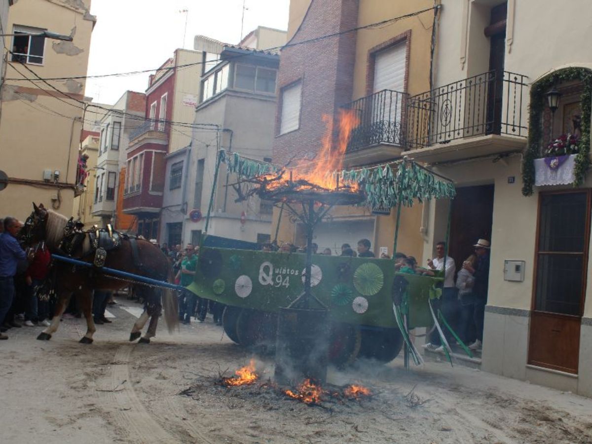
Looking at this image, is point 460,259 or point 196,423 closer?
point 196,423

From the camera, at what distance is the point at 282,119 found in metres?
18.9

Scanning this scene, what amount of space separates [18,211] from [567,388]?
18126 mm

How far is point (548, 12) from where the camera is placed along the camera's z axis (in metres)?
10.3

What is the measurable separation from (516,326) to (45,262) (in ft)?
27.4

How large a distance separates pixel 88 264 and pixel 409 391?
18.1ft

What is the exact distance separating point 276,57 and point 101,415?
21.4 meters

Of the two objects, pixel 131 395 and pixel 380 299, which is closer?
pixel 131 395

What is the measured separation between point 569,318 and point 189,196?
69.7ft

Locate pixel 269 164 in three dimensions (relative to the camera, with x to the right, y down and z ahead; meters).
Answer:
(-0.45, -0.96, 10.75)

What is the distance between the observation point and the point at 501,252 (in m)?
10.8

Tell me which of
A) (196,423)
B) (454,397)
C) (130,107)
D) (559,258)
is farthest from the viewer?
(130,107)

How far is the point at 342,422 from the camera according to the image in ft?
20.5

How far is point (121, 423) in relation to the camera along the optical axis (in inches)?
232

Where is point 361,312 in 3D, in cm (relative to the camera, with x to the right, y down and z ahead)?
(91, 125, 895)

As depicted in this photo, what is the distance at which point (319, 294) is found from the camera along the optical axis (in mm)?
9117

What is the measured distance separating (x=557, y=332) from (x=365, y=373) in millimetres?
2968

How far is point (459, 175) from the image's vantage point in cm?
1188

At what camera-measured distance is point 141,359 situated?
917cm

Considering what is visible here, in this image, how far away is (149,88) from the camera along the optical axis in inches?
1457

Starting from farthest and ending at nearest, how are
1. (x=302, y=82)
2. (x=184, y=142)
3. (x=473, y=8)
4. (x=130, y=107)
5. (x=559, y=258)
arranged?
(x=130, y=107), (x=184, y=142), (x=302, y=82), (x=473, y=8), (x=559, y=258)

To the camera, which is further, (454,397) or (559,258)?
(559,258)

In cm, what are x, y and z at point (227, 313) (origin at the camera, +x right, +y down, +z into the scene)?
(-116, 154, 1085)
